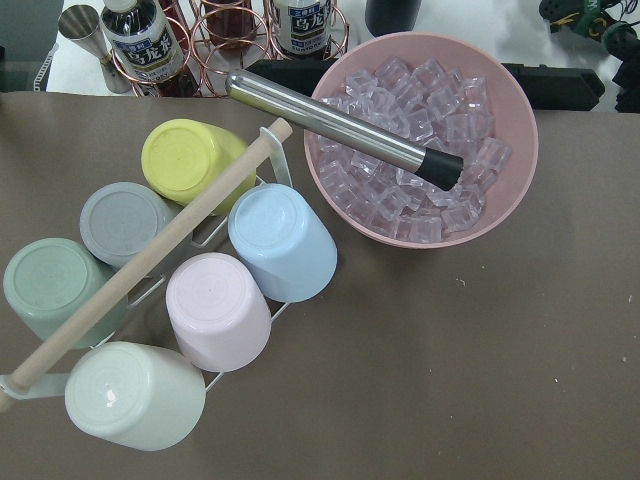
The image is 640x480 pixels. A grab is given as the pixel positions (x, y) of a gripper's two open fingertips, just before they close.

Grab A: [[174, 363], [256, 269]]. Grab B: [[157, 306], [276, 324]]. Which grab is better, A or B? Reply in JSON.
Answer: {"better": "B", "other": "too_narrow"}

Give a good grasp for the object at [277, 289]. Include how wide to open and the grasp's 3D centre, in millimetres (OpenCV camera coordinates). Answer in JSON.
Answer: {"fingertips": [[157, 293], [271, 340]], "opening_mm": 88, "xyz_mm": [-75, 52, 325]}

